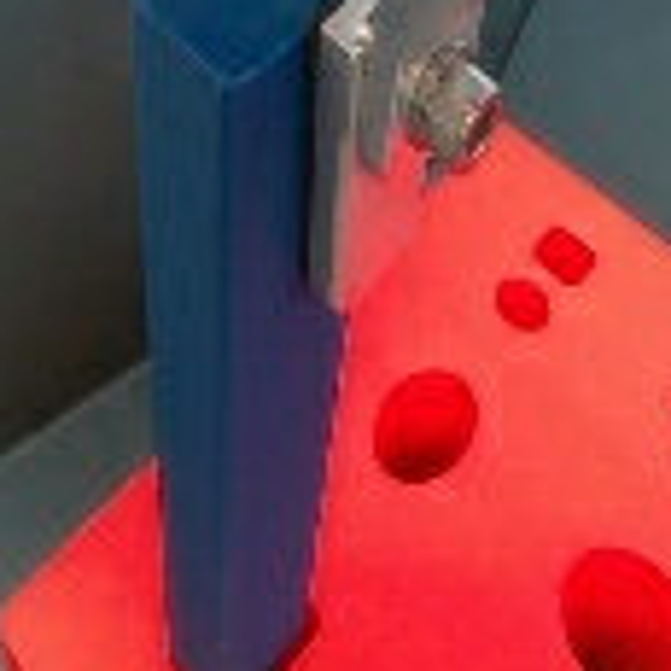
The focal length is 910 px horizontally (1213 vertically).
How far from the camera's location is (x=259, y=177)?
120mm

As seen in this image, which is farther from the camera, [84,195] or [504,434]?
[84,195]

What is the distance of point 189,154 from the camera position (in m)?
0.12

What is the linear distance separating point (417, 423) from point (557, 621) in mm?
68

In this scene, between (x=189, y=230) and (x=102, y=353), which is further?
(x=102, y=353)

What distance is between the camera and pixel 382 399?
10.91 inches

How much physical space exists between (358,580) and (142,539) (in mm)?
59

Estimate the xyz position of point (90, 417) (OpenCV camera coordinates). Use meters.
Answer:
(-0.089, 0.022, 0.322)

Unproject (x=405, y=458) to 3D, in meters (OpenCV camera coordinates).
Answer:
(0.022, 0.030, 0.299)

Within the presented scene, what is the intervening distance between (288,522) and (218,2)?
95mm

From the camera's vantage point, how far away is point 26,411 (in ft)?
1.02

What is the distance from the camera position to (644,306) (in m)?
0.31

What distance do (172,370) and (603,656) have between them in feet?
0.59

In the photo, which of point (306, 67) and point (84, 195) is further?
point (84, 195)

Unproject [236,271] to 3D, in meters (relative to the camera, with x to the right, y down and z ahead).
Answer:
(-0.014, -0.007, 0.128)

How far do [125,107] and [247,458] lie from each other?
169mm

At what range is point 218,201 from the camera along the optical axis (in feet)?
0.39

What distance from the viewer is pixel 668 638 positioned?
10.19 inches

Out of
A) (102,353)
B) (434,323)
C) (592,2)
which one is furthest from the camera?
(592,2)

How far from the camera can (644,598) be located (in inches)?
10.34

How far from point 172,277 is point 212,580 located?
61 mm

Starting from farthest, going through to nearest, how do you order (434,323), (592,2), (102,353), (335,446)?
(592,2) > (102,353) > (434,323) > (335,446)

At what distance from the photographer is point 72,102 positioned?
0.943 ft
